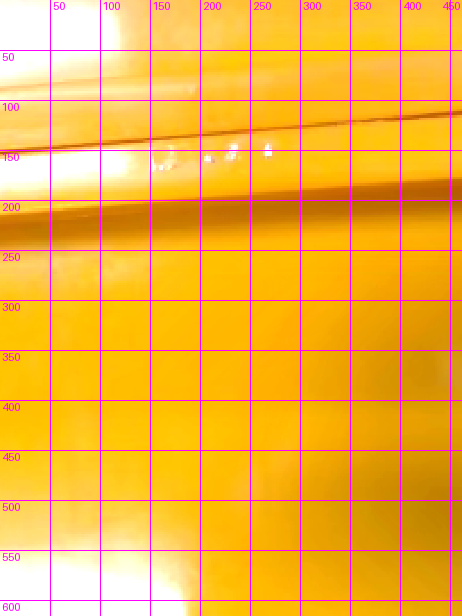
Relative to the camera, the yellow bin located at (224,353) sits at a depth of 0.245 meters.
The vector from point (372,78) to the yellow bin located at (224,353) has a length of 0.115 meters.
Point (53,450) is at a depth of 0.252 meters.
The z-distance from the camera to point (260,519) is 0.259 meters.
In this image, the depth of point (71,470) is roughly 0.254 meters.
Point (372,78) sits 0.165 meters from the camera.
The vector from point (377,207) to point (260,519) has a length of 0.131 meters.
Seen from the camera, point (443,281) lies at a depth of 0.241 meters.
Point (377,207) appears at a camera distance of 0.235 meters.
